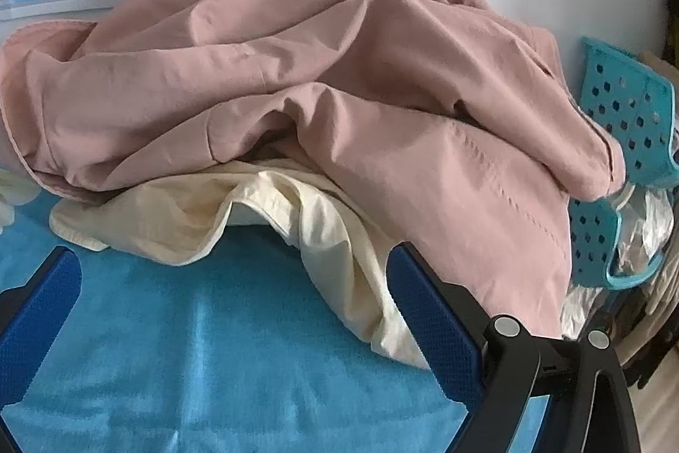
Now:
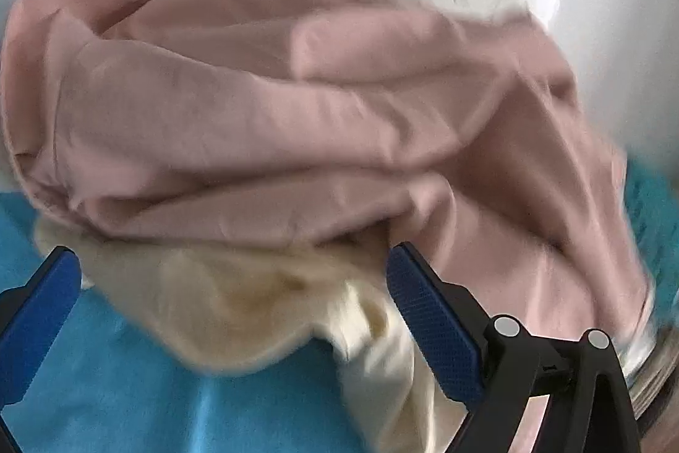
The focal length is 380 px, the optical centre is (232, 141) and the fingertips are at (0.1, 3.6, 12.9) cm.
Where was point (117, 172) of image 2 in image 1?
[92, 144]
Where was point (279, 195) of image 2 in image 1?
[195, 122]
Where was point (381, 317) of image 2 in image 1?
[298, 193]
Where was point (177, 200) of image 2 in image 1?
[136, 151]
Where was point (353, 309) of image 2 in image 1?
[269, 188]
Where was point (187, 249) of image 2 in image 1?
[149, 181]
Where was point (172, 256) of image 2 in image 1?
[140, 189]
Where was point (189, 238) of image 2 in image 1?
[151, 177]
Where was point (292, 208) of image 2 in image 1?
[206, 127]
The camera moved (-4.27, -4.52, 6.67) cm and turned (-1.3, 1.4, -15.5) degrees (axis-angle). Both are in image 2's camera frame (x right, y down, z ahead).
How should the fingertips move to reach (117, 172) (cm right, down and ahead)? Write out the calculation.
In image 1: (92, 144)
Lens distortion: small
With the camera's turn undone = (92, 144) rotated by (1.3, -1.4, 15.5) degrees = (87, 96)
Shift in y = 96 - 172 = -76 px
Pixels from centre = 96 - 141 = -45 px
Depth = (focal length * move down - pixels from centre * move ahead) / shift = (380 * (-4.52) - (-45) * 6.67) / (-76) = (-1717.6 - (-300.15)) / (-76) = -1417.45 / (-76) = 18.7 cm
Right of the camera: about -5.8 cm
Down from the camera: about 1.6 cm
From the fingertips = (right, down, depth) - fingertips = (-5.8, 1.6, 18.7) - (0.1, 3.6, 12.9) = (-5.9, -2.0, 5.8) cm
Would the fingertips close on that exact spot? no
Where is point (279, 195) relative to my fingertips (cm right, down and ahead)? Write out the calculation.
In image 1: (195, 122)
Lens distortion: small
With the camera's turn undone = (195, 122) rotated by (1.3, -1.4, 15.5) degrees = (193, 103)
Shift in y = 103 - 195 = -92 px
Pixels from centre = 103 - 141 = -38 px
Depth = (focal length * move down - pixels from centre * move ahead) / shift = (380 * (-4.52) - (-38) * 6.67) / (-92) = (-1717.6 - (-253.46)) / (-92) = -1464.14 / (-92) = 15.9 cm
Right of the camera = (x - centre x) * depth / focal length = (279 - 232) * 15.9 / 380 = 2.0 cm
Down from the camera = (y - centre y) * depth / focal length = (195 - 141) * 15.9 / 380 = 2.3 cm
From the fingertips = (right, down, depth) - fingertips = (2.0, 2.3, 15.9) - (0.1, 3.6, 12.9) = (1.9, -1.3, 3.0) cm
Would the fingertips close on that exact spot? no
